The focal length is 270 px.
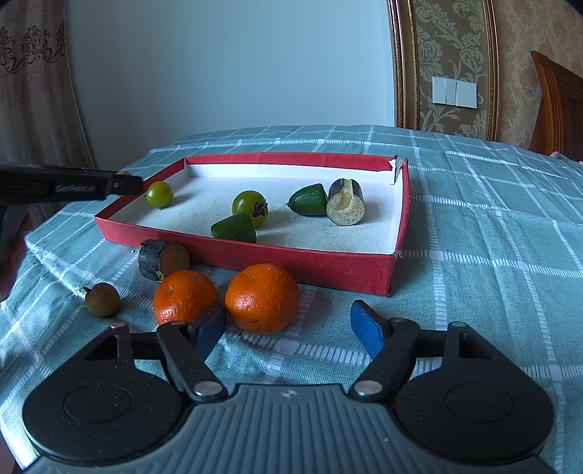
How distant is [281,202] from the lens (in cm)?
29.5

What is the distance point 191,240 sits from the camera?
0.201 meters

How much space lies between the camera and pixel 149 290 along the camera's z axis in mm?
202

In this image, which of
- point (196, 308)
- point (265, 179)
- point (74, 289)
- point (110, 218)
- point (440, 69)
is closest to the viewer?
point (196, 308)

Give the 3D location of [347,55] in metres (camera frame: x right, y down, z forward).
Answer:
(0.186, -0.597, 0.707)

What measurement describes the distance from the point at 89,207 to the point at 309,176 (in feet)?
1.258

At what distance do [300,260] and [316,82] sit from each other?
80.3cm

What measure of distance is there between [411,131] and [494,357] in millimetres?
607

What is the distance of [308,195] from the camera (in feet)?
0.835

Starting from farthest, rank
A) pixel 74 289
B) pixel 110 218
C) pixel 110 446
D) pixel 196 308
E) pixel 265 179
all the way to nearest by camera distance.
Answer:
pixel 265 179 > pixel 110 218 > pixel 74 289 > pixel 196 308 > pixel 110 446

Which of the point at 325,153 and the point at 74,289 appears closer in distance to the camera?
the point at 74,289

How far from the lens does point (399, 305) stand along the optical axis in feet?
0.542

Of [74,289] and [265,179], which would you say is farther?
[265,179]

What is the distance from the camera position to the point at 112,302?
17.6 centimetres

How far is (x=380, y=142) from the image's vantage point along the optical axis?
47.3 centimetres

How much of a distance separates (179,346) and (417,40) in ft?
3.009

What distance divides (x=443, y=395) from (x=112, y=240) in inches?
12.92

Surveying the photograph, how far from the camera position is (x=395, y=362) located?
0.066 meters

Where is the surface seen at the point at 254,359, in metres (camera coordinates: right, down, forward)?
(-0.019, 0.065, 0.144)

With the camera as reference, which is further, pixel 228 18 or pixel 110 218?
pixel 228 18

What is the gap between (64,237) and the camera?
12.14 inches

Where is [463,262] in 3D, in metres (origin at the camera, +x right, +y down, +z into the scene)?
(0.141, 0.016, 0.188)

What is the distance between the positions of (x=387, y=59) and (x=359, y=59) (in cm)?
9.3
